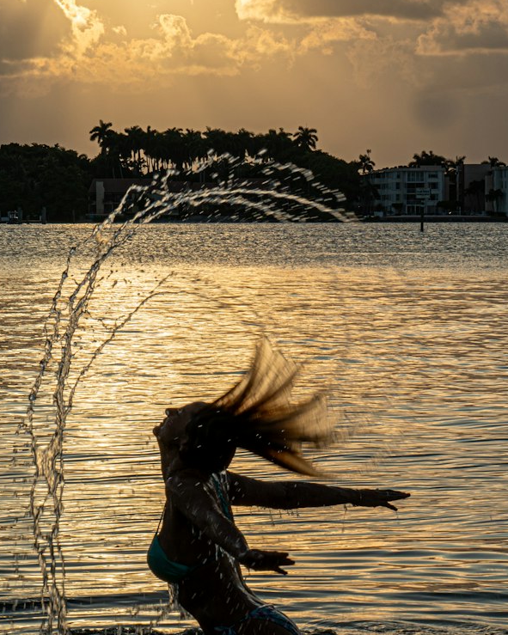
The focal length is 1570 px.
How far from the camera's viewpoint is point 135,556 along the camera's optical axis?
1278 cm

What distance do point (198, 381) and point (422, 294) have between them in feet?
106

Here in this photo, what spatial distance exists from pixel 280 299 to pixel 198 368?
26209mm

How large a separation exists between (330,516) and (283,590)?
3.12 meters

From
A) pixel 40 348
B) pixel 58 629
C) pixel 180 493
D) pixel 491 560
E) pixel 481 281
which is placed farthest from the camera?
pixel 481 281

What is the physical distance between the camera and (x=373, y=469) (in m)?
16.8

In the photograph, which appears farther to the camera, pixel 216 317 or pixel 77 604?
pixel 216 317

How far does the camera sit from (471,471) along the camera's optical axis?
16.4 m

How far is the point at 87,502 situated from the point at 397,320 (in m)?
26.8

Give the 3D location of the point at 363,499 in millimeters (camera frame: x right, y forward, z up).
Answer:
(566, 8182, -946)

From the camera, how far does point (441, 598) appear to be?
37.0ft

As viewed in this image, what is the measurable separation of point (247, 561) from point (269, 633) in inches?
45.9

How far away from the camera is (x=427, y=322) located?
40098 millimetres

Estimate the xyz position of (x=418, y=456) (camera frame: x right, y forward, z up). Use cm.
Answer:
(182, 1753, -155)

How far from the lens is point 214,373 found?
26430 millimetres

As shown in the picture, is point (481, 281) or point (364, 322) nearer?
point (364, 322)

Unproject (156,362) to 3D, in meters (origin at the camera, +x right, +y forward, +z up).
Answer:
(-1.79, 28.60, -0.82)

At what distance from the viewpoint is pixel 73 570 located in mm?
12235

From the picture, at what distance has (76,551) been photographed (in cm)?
1290

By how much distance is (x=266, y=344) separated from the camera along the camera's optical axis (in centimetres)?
824

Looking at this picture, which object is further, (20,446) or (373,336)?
(373,336)

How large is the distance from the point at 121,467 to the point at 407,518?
3848 millimetres

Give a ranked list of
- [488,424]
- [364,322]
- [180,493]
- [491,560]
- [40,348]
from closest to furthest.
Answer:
[180,493], [491,560], [488,424], [40,348], [364,322]
